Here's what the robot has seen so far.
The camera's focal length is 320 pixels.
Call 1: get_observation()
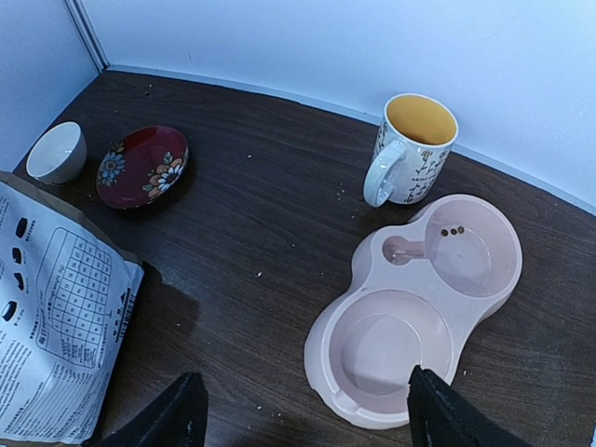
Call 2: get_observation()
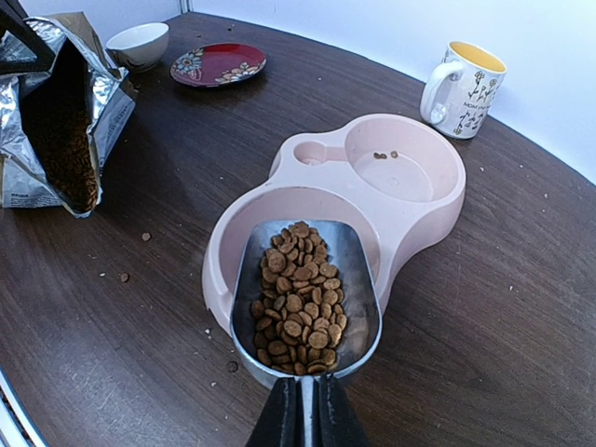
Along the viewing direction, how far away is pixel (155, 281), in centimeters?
26.1 cm
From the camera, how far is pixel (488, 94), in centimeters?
33.5 cm
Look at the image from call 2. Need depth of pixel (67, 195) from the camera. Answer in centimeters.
24.1 cm
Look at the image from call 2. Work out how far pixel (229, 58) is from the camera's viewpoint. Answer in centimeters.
48.6 cm
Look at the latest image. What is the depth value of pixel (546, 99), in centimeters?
39.7 cm
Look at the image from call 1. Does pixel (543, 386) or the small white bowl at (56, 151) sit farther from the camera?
The small white bowl at (56, 151)
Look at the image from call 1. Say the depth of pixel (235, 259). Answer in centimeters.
37.2 cm
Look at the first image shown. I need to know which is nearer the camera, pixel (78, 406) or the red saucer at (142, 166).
Pixel (78, 406)
